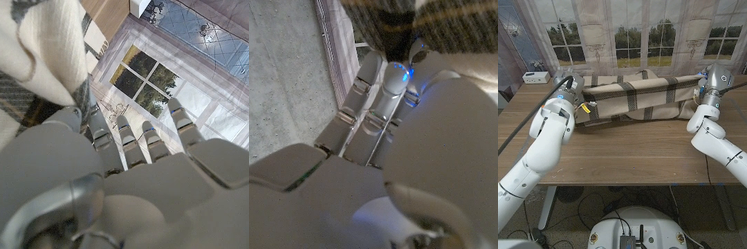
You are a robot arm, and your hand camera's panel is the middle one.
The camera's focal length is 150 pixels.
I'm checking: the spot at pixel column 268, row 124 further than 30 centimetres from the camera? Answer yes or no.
Yes.
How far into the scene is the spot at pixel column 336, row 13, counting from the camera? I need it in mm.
Roughly 534 millimetres from the viewpoint.
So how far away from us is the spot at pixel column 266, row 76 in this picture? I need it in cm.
Close to 49.8 centimetres.
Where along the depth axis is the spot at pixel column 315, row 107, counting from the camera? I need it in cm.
67.1 centimetres or so.
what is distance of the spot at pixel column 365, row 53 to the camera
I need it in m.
Its depth is about 0.562 metres.
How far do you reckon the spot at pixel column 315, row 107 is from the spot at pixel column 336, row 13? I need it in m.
Best guess: 0.328 metres.
